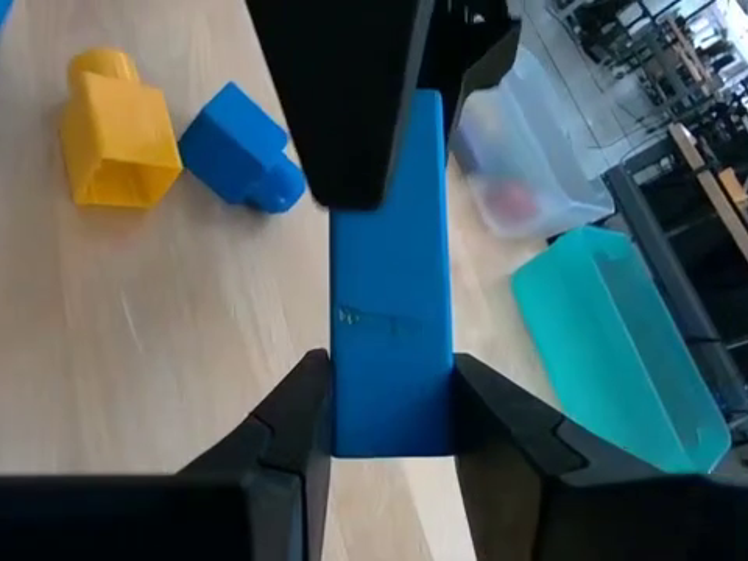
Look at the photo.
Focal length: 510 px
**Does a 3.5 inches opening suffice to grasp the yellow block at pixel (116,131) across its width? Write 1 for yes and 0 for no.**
1

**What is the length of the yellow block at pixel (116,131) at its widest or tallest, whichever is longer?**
about 2.4 inches

